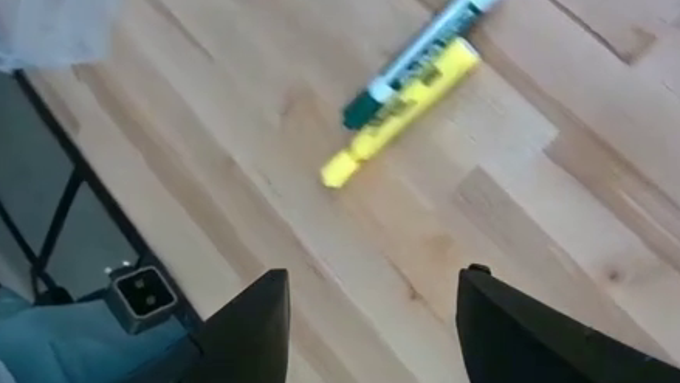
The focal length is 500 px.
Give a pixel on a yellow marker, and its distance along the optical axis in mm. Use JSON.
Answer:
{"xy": [400, 118], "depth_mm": 304}

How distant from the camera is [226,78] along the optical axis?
0.390 m

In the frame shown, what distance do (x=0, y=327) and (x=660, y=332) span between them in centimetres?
80.1

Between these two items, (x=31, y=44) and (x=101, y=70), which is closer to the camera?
(x=31, y=44)

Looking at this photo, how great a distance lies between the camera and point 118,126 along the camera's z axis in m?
0.468

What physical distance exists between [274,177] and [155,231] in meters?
0.155

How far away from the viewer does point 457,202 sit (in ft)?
1.009

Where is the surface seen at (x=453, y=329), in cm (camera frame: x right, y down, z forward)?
(7.2, 8.8, 32.2)

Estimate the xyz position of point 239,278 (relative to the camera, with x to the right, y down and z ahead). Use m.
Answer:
(-0.083, 0.072, 0.415)

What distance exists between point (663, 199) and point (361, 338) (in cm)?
20.8

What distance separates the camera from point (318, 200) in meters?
0.361

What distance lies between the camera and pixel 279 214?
1.255 ft

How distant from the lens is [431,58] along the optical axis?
0.946ft

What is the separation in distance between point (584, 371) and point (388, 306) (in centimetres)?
28.6

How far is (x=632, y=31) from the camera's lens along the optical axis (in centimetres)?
24.8

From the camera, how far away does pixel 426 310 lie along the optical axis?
1.080 feet

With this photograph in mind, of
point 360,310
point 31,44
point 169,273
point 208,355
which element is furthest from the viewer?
point 169,273

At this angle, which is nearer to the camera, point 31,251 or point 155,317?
point 155,317
